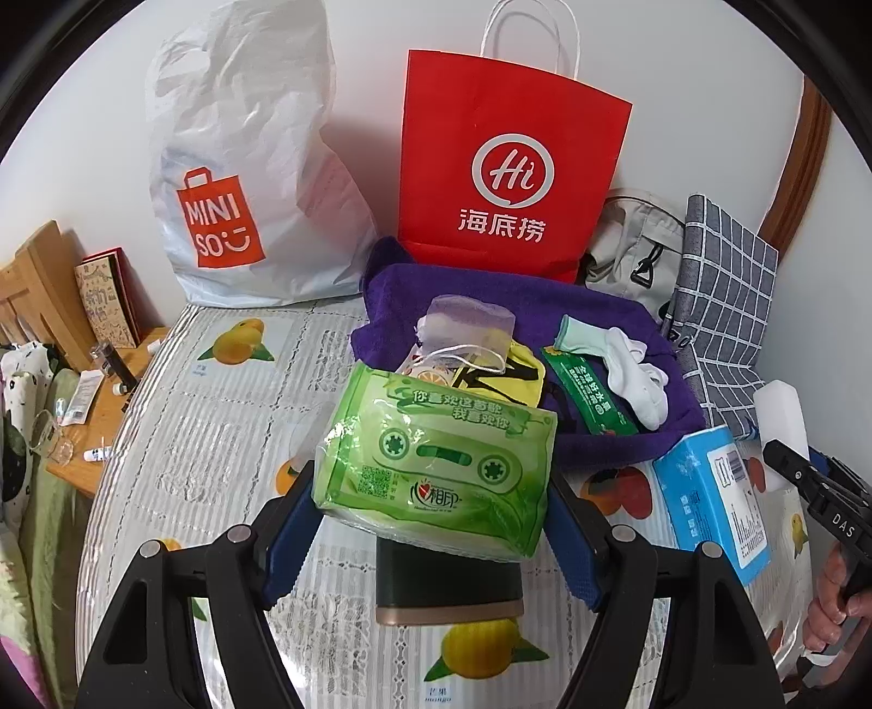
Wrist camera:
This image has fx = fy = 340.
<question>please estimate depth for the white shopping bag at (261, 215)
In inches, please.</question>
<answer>Looks like 9.0 inches.</answer>
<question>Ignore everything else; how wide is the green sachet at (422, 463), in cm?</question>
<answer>Best guess: 5.1 centimeters.</answer>
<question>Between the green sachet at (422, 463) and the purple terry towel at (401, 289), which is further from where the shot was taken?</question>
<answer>It's the purple terry towel.</answer>
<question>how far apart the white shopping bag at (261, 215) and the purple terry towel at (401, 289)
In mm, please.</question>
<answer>Estimated: 161 millimeters.</answer>
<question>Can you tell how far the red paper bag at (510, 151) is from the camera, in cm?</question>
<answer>26.7 centimeters or so.</answer>
